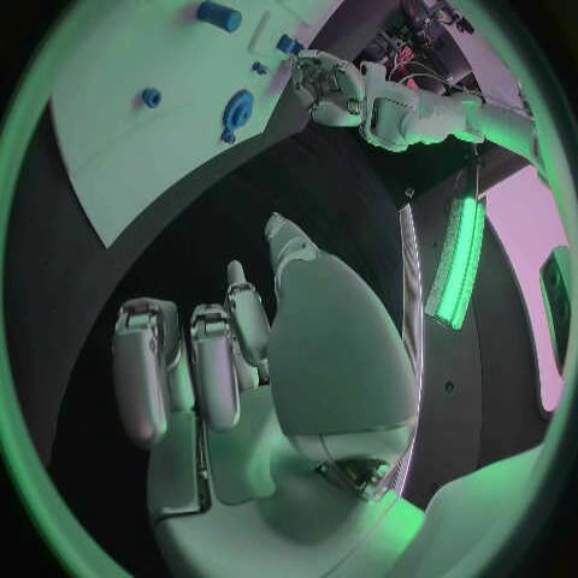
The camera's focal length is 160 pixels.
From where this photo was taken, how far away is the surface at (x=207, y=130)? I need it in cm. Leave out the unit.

18.5

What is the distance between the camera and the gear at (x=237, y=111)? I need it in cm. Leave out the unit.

18.9

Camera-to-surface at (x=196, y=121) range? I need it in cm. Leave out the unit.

15.2

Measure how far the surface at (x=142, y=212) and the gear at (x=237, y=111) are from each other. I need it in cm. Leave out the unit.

18.9

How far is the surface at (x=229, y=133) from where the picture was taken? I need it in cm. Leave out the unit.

22.0

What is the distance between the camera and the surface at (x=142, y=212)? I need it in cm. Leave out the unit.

17.5

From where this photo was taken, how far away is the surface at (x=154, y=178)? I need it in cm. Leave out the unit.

15.6

